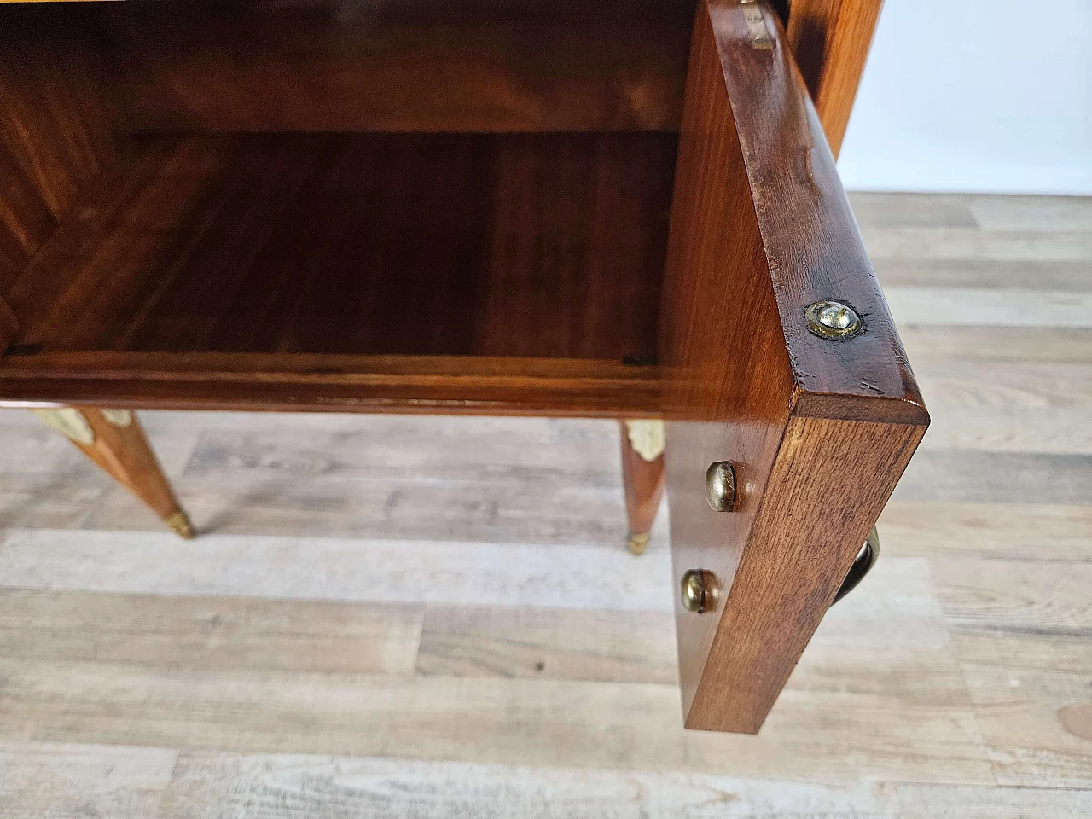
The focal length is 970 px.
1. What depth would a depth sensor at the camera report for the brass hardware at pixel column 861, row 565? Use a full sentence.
The brass hardware at pixel column 861, row 565 has a depth from the camera of 46.6 centimeters.
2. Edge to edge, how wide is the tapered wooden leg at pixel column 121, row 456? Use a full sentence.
To fit around the tapered wooden leg at pixel column 121, row 456, the fingers should spread 4.3 centimeters.
